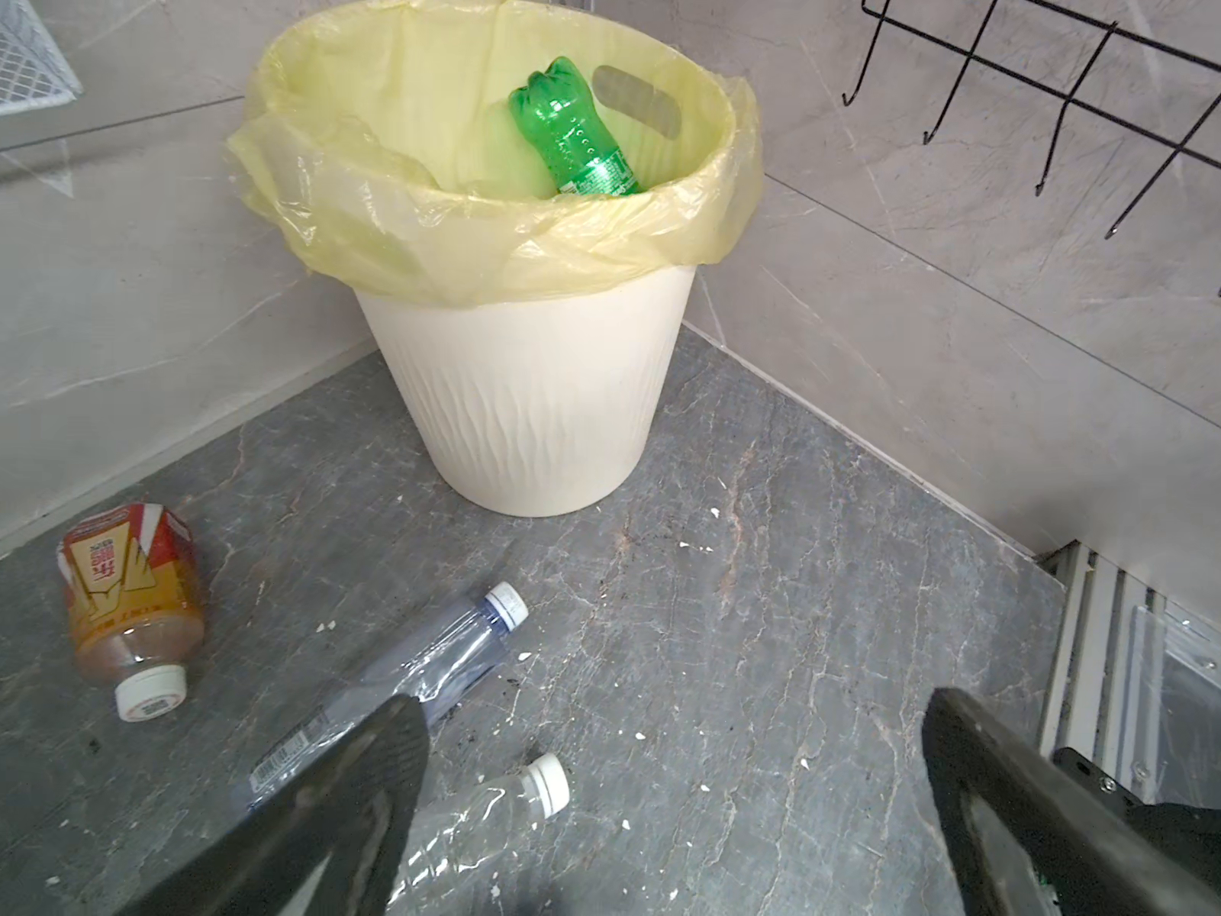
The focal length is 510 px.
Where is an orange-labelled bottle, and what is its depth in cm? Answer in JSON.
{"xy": [130, 604], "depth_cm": 32.7}
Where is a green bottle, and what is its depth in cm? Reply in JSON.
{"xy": [575, 136], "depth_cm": 40.0}
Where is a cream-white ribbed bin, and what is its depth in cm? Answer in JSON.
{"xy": [533, 398], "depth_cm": 33.4}
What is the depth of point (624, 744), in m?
0.376
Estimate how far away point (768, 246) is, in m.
0.592
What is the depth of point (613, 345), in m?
0.324
